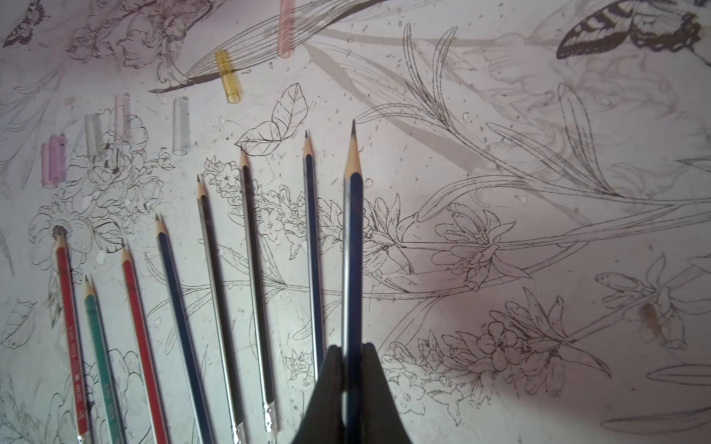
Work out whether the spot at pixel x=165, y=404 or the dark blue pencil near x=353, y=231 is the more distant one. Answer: Probably the spot at pixel x=165, y=404.
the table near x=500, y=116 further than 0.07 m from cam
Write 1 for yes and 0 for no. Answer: 1
